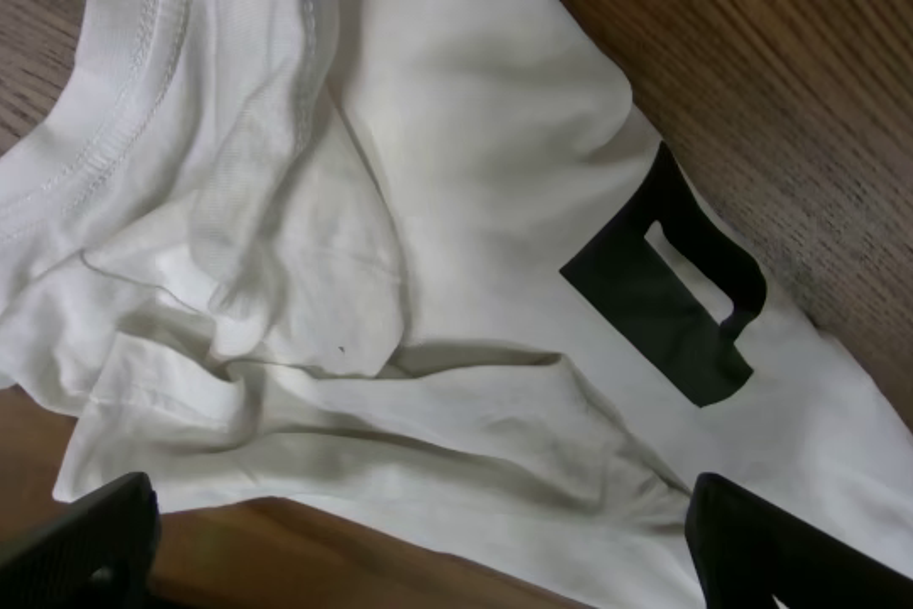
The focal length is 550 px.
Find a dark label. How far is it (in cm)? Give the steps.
Pixel: (672, 290)
Opposite edges: (628, 338), (728, 237)
Span in the image = √((728 − 628)² + (338 − 237)²) = 142 px
True span ≈ 4.5 cm
Depth = focal length × true span / span in the image = 550 × 4.5 / 142 = 17.4 cm
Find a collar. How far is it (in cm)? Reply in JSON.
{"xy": [71, 144], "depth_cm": 14.7}
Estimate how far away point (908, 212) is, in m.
0.173
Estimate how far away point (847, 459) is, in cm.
23.2
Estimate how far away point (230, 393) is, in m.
0.174
